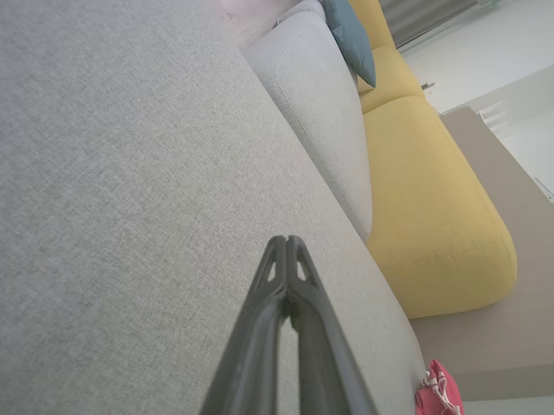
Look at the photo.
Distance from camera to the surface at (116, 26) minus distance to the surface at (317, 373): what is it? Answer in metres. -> 0.152 m.
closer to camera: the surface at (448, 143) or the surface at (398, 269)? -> The surface at (398, 269).
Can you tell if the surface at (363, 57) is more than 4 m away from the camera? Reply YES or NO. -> NO.
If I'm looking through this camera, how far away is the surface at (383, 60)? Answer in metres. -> 2.148 m.
